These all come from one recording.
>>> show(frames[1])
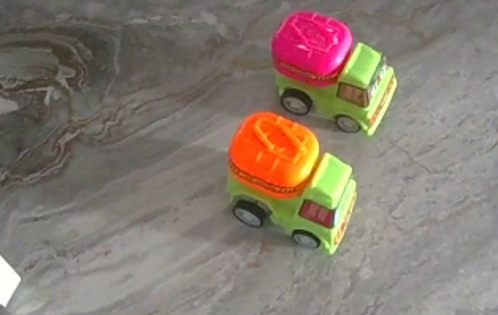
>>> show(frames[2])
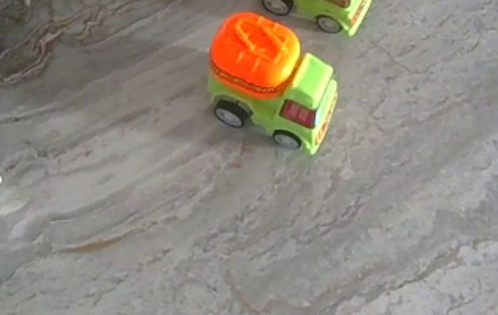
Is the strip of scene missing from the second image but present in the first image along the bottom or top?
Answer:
Top
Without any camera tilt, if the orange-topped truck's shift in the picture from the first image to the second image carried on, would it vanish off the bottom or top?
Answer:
Top
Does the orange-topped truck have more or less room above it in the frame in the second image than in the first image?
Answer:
Less
